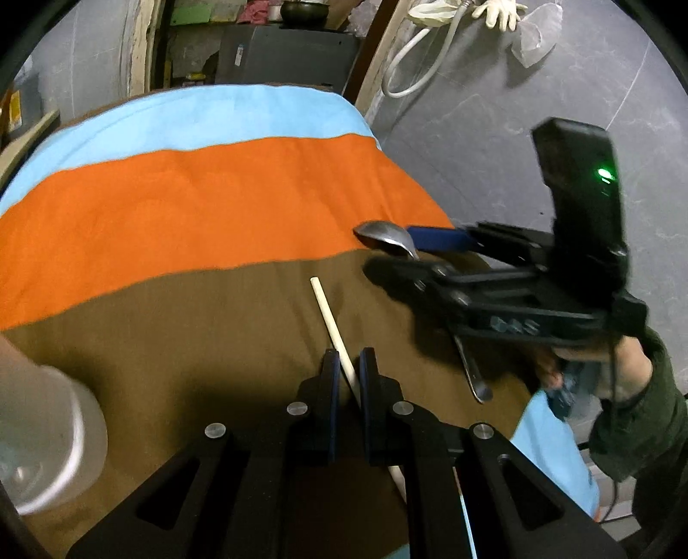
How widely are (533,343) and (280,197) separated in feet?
0.605

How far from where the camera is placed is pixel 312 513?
79mm

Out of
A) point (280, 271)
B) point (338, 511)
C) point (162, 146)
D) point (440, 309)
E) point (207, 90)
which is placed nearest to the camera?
point (338, 511)

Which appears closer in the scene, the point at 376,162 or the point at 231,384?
the point at 231,384

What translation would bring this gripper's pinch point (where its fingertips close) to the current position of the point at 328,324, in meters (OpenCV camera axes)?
(-0.008, -0.017, 0.004)

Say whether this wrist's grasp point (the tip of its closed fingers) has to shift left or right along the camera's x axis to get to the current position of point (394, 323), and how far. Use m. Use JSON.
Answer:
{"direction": "right", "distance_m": 0.028}

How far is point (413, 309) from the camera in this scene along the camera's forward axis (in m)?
0.159

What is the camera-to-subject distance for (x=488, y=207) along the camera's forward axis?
647 millimetres

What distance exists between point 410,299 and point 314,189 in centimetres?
11.5

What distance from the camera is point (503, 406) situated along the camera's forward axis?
0.463ft

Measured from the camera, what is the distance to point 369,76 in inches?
26.07

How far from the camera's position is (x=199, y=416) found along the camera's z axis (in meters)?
0.091

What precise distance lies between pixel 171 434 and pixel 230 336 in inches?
2.18

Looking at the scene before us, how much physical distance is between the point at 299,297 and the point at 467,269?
15.2 cm

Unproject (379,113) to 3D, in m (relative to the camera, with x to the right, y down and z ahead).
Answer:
(0.122, -0.622, 0.774)

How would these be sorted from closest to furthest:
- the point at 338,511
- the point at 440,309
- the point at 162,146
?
the point at 338,511 < the point at 440,309 < the point at 162,146

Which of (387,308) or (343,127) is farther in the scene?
(343,127)

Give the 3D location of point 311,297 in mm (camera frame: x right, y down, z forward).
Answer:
(-18, 4, 143)

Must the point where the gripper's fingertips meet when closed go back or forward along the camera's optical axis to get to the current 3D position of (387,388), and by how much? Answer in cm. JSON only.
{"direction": "back", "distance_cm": 3.4}

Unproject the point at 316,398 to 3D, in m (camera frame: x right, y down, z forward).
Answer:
(-0.010, 0.038, 0.088)

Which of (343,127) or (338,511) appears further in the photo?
(343,127)

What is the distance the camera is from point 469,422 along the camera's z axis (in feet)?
0.416

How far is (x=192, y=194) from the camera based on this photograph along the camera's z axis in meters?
0.158

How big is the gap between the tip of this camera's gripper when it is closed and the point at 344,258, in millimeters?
65

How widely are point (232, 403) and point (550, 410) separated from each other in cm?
23.3

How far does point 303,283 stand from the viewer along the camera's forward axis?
0.479ft

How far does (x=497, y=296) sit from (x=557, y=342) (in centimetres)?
3.9
